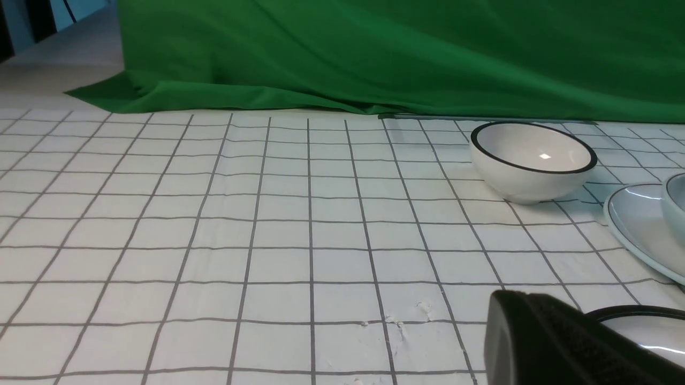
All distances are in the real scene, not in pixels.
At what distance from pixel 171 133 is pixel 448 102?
353 millimetres

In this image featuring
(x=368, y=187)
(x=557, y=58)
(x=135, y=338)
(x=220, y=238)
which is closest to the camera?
(x=135, y=338)

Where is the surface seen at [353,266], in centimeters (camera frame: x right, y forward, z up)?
(0.7, 36.4, -5.2)

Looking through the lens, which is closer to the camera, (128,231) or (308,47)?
(128,231)

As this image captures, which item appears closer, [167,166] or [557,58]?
[167,166]

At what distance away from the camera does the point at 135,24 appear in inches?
23.09

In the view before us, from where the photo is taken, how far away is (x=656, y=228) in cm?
42.5

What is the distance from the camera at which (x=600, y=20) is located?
24.22 inches

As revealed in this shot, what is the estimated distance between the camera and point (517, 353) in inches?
3.59

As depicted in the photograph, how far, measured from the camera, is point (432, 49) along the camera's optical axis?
0.617 metres

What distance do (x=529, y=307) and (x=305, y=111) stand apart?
1.806 ft

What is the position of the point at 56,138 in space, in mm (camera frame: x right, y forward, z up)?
(-306, 518, 64)

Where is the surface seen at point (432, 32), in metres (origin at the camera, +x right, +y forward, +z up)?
(0.111, 0.613, 0.210)

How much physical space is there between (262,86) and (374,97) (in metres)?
0.148

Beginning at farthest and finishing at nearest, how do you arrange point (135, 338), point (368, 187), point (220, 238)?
point (368, 187) → point (220, 238) → point (135, 338)

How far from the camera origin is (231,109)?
2.032 feet

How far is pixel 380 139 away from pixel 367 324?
0.976 ft

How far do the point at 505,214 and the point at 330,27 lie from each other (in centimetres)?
32.0

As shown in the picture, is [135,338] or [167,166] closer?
[135,338]

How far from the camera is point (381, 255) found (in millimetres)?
378

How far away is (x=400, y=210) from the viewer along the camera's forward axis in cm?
43.7

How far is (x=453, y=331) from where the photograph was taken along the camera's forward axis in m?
0.314

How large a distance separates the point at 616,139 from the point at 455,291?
39.5 centimetres
